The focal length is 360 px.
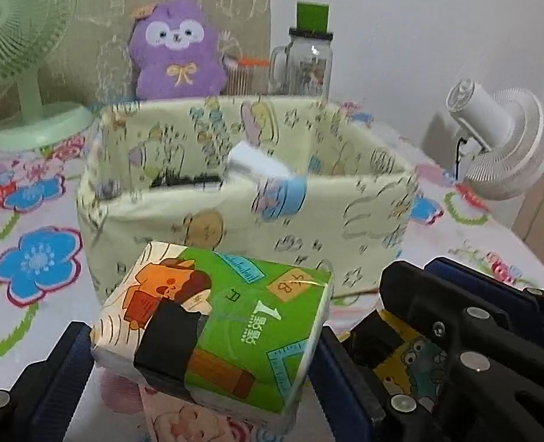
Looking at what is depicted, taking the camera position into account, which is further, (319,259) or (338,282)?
(338,282)

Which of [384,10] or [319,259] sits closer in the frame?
[319,259]

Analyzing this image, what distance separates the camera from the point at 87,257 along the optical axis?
17.1cm

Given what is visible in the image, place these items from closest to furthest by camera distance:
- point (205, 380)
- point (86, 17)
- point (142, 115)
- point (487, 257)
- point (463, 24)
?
point (205, 380)
point (142, 115)
point (487, 257)
point (86, 17)
point (463, 24)

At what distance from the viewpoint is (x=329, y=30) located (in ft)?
2.117

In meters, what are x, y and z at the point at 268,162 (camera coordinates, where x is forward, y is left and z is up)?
(0.292, 0.002, 0.047)

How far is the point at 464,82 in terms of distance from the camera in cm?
67.9

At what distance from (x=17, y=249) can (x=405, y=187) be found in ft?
0.994

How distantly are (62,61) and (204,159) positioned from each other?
16.89 inches

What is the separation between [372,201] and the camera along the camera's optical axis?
0.202 metres

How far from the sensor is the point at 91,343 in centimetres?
10.2

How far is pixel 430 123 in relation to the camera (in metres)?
0.854

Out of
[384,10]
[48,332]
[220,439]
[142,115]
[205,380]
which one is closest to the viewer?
[205,380]

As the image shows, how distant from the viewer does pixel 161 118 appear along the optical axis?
28.1 centimetres

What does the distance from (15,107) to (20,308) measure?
502 millimetres

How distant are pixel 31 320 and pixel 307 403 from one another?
189 millimetres

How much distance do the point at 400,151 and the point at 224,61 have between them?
1.051 ft

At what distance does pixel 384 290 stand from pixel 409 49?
781 mm

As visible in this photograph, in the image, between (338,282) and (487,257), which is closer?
(338,282)

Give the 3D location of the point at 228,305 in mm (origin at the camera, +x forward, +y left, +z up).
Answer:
(108, 13, -26)

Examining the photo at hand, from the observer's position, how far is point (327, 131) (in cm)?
30.6

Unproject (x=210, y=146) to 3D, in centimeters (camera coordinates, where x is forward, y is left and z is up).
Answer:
(30.7, 5.2, 6.5)

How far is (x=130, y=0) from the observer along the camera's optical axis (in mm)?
501
